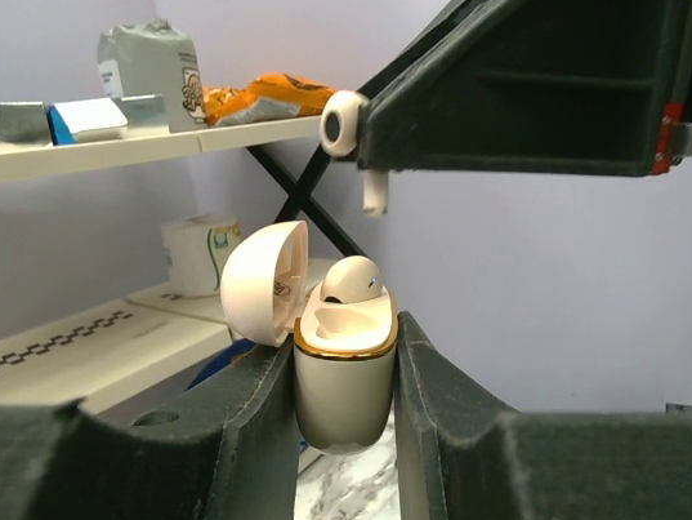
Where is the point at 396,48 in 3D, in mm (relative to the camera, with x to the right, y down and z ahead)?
(68, -285, 678)

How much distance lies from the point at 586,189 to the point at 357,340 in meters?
0.61

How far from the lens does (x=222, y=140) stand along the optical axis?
514 mm

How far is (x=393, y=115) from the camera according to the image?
0.12 m

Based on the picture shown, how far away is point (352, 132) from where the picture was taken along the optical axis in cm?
12.6

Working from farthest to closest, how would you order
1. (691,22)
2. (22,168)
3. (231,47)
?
(231,47)
(22,168)
(691,22)

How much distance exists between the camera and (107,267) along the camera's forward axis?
0.73 meters

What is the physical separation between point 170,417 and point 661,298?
2.298 ft

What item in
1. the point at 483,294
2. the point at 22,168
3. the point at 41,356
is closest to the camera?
the point at 22,168

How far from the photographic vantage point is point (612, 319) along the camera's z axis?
659mm

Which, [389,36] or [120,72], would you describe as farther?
[389,36]

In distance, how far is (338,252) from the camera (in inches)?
30.64

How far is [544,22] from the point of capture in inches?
4.99

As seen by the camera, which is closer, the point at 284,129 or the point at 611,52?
the point at 611,52

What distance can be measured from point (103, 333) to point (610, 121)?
1.902 feet

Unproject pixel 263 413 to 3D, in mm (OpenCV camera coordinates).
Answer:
(-14, 27, 89)

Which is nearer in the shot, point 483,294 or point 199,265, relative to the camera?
point 199,265

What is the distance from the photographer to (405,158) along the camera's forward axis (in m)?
0.12

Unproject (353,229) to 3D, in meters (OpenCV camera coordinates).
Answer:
(0.013, -0.048, 0.784)

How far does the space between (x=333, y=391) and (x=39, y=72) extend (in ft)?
2.34

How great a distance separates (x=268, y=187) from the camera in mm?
820

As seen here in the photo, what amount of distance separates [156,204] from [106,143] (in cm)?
38.4

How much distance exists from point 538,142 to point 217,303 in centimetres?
54.1
